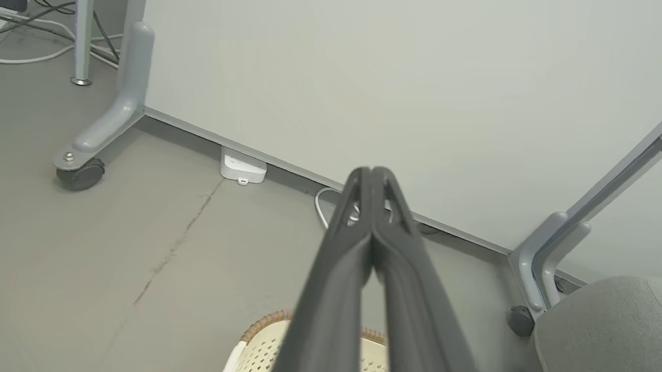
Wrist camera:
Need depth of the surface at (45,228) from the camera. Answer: Approximately 23.6 in
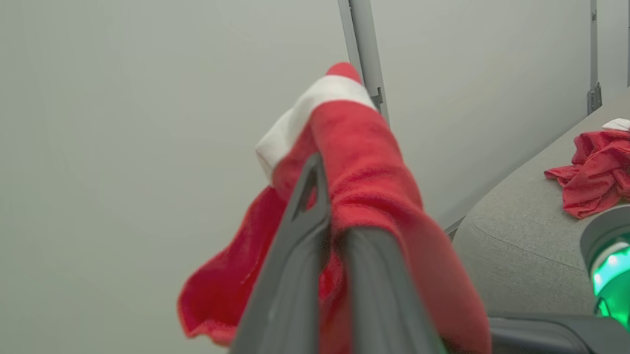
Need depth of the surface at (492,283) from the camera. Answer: Approximately 19.2 in
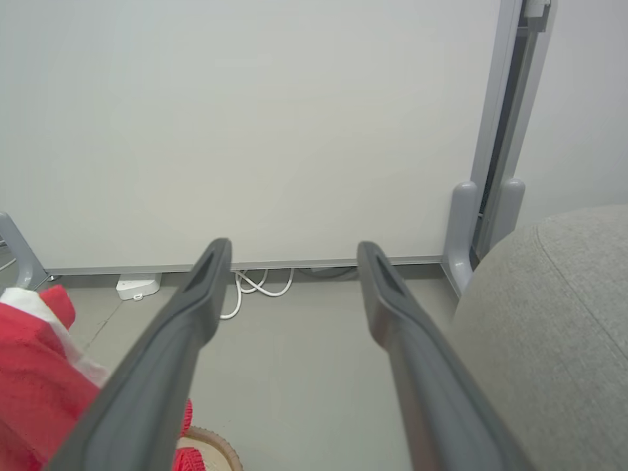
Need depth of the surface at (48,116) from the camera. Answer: Approximately 20.6 in
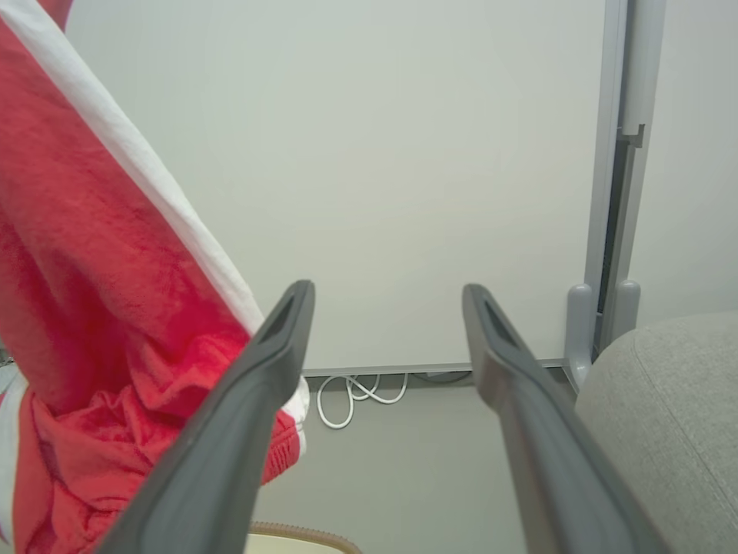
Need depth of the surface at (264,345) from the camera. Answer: Approximately 3.4 in
